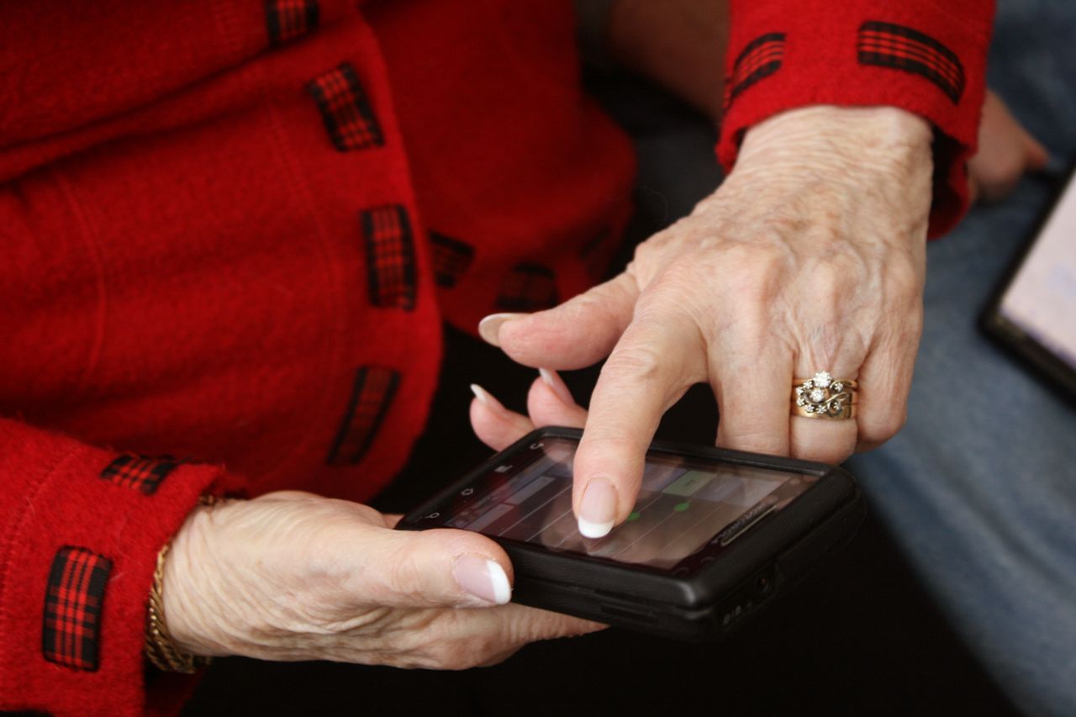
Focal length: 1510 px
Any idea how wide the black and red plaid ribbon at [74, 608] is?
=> 15 millimeters
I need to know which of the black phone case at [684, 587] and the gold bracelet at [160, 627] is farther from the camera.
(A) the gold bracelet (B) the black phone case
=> A
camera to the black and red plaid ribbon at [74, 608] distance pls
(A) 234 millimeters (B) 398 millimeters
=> B
